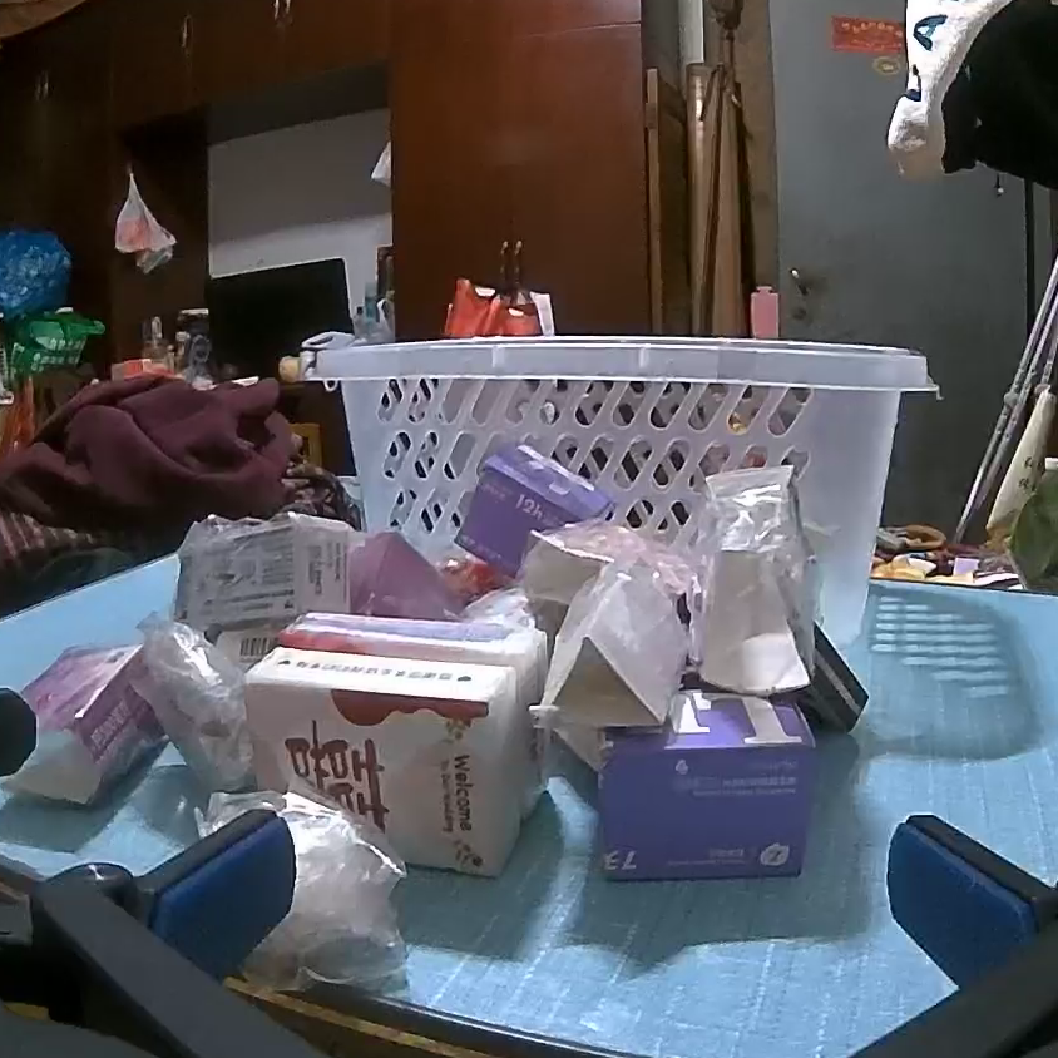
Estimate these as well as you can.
Measured across, the purple box @ (713,794) comes to 53mm.
The z-distance from the camera to the purple box @ (713,794) is 224mm.
